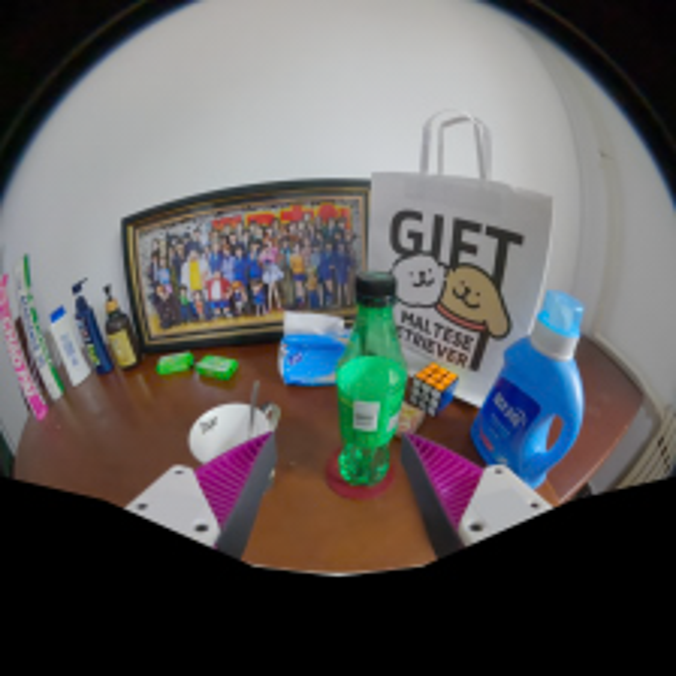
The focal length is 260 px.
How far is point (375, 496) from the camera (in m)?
0.274
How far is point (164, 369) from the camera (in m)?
0.480
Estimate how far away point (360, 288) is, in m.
0.182
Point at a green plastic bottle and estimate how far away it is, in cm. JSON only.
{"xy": [372, 375], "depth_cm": 19.8}
